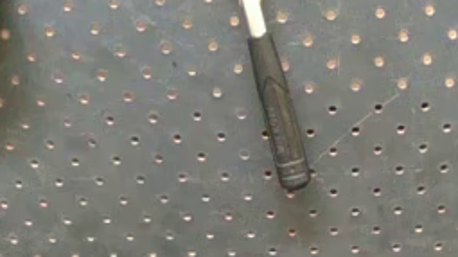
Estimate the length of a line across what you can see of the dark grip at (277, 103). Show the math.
Real span ~ 8.8 cm
Endpoints: (262, 36), (297, 190)
Apparent span = sqrt((297 - 262)**2 + (190 - 36)**2) = 158 px
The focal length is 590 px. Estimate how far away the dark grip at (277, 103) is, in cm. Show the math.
Depth = focal length * real span / apparent span = 590 * 8.8 / 158 = 32.9 cm
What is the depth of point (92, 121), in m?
0.346
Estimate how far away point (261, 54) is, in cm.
31.3
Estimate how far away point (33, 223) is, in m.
0.381
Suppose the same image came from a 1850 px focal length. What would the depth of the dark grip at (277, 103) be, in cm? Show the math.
Depth = focal length * real span / apparent span = 1850 * 8.8 / 158 = 103.0 cm
